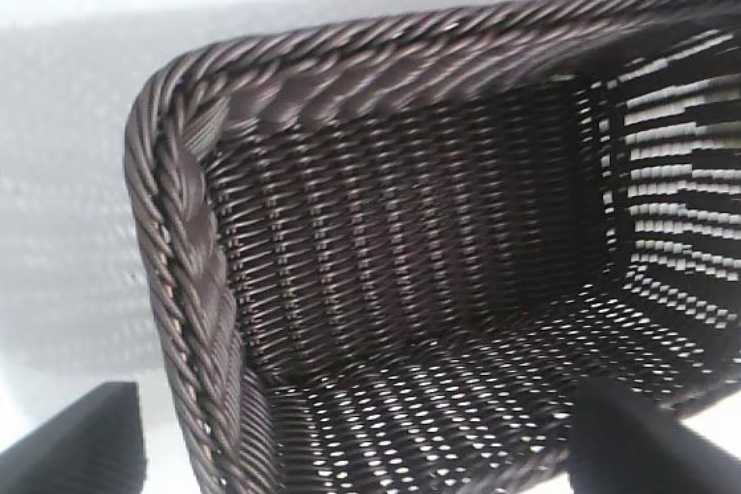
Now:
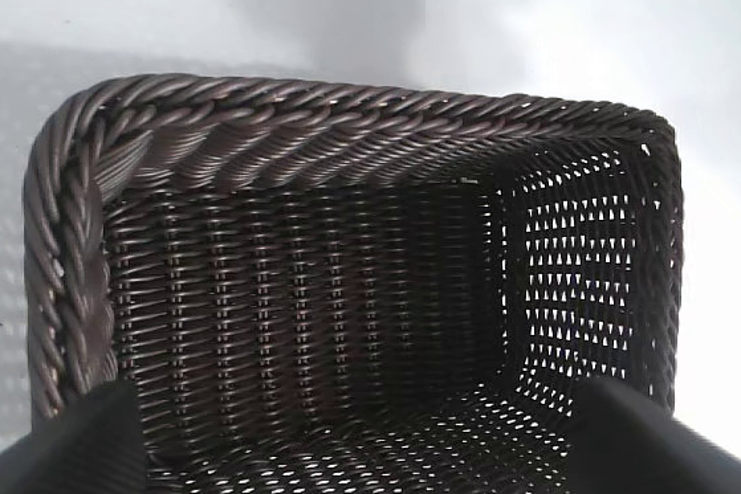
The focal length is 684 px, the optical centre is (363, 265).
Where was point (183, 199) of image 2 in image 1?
[273, 142]
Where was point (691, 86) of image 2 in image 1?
out of view
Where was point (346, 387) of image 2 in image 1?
[448, 301]
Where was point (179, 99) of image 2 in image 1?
[247, 62]
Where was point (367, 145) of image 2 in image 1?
[441, 68]
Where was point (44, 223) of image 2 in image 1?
[146, 197]
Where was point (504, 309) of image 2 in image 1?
[607, 207]
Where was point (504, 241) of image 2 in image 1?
[603, 137]
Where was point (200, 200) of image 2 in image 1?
[288, 142]
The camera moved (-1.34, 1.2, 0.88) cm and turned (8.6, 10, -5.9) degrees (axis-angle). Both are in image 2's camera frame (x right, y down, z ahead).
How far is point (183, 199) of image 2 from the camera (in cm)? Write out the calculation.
Same point in image 1: (273, 142)
Lens distortion: small
With the camera's turn undone = (273, 142) rotated by (-8.6, -10, 5.9) degrees = (158, 228)
Shift in y = 228 − 199 = 29 px
Pixels from centre = 228 − 265 = -37 px
Depth = (focal length × move down − pixels from centre × move ahead) / shift = (684 × 1.2 − (-37) × 0.88) / 29 = (820.8 − (-32.56)) / 29 = 853.36 / 29 = 29.4 cm
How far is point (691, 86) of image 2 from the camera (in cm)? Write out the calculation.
Same point in image 1: out of view, so can't triangulate
Depth ≈ 51.2 cm
